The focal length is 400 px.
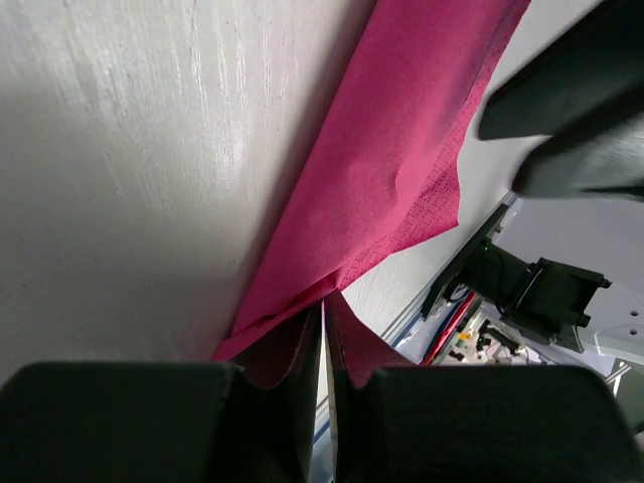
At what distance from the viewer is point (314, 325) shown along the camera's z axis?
0.117 m

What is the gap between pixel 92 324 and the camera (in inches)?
3.18

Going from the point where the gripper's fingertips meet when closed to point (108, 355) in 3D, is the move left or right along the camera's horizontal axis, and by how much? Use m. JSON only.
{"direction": "left", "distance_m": 0.043}

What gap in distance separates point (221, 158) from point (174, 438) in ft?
0.204

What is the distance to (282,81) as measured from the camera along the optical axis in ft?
0.280

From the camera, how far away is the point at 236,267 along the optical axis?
4.37 inches

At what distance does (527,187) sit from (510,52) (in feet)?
0.438

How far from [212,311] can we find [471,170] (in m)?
0.224

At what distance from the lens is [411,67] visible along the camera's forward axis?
0.096 m

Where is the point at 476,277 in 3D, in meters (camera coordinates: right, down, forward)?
(0.198, 0.038, 0.458)

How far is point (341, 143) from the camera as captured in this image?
0.103m

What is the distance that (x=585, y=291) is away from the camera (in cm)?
40.0

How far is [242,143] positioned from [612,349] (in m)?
0.422

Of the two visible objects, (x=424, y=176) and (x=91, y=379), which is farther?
(x=424, y=176)

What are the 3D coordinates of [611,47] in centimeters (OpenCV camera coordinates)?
(8.0, -5.1, 10.0)

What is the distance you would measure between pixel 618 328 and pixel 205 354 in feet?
1.336

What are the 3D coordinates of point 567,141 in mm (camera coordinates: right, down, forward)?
(59, -23, 87)

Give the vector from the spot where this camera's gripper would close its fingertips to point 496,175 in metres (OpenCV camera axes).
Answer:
(0.179, -0.082, 0.215)

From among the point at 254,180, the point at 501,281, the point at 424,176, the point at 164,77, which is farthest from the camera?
the point at 501,281

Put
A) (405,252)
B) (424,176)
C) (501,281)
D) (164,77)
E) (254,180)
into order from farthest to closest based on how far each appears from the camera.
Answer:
(501,281) → (405,252) → (424,176) → (254,180) → (164,77)

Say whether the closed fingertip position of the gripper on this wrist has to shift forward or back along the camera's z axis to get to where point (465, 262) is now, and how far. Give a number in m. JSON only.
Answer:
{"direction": "forward", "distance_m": 0.287}

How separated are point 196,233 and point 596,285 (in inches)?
17.70

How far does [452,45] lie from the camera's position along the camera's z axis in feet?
0.314

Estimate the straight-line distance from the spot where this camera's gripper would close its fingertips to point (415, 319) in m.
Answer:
0.317

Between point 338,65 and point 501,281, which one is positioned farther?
point 501,281

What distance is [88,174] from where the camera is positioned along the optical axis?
6.3 cm

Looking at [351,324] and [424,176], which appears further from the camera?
[424,176]
